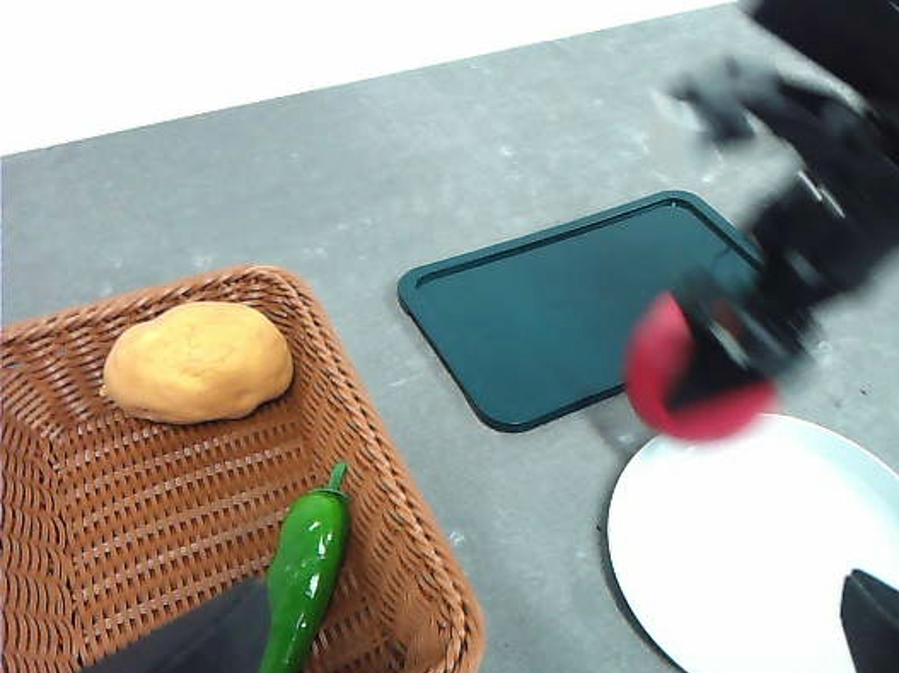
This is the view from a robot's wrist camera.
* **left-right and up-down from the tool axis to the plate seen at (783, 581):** Right: 12 cm, then down: 17 cm
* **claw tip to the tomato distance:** 29 cm
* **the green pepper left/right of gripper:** Left
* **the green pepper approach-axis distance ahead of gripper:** 21 cm
